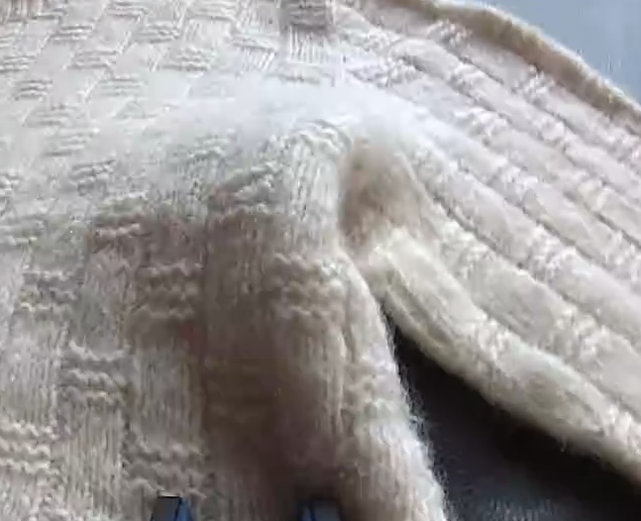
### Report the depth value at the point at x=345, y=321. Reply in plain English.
The point at x=345, y=321 appears at a camera distance of 12.2 cm.

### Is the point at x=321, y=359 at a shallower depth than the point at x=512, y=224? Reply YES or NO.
YES.

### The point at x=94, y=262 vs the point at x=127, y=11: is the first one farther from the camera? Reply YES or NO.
NO.

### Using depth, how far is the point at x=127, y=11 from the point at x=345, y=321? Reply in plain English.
The real-world distance between the point at x=127, y=11 and the point at x=345, y=321 is approximately 20.2 cm.

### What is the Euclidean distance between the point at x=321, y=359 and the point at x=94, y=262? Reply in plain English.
Between the point at x=321, y=359 and the point at x=94, y=262, the distance is 7.1 cm.

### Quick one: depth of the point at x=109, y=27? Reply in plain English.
The distance between the camera and the point at x=109, y=27 comes out to 24.5 cm.

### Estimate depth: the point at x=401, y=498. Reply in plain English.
The point at x=401, y=498 lies at roughly 11.2 cm from the camera.

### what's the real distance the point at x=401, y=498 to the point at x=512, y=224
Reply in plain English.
The actual distance between the point at x=401, y=498 and the point at x=512, y=224 is close to 9.3 cm.

